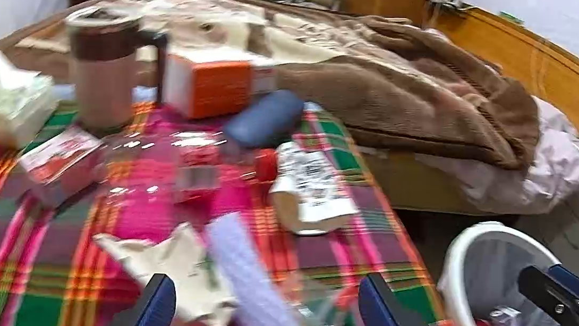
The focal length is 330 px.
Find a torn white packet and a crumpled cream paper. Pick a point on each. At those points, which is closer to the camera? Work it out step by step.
Torn white packet: pixel (315, 192), depth ≈ 29.8 cm
Crumpled cream paper: pixel (167, 265), depth ≈ 20.7 cm
Compare the depths: 20.7 < 29.8
Closer: crumpled cream paper
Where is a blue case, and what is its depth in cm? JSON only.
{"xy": [262, 123], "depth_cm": 36.5}
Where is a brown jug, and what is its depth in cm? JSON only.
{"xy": [102, 68], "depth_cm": 29.2}
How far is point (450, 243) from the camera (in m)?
1.05
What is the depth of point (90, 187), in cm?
27.2
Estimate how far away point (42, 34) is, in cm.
66.6
